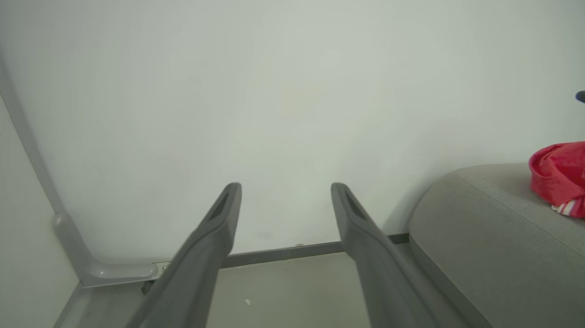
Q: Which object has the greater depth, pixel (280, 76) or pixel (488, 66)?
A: pixel (488, 66)
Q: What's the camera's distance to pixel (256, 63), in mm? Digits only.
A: 408
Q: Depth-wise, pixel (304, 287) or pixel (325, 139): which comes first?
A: pixel (325, 139)
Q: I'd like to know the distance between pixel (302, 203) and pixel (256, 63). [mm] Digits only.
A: 361
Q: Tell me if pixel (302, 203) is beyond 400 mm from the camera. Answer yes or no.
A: Yes.
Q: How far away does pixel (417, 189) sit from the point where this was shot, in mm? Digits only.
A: 677
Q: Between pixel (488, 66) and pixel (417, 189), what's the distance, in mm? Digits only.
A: 362
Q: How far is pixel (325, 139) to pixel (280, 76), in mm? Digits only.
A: 174
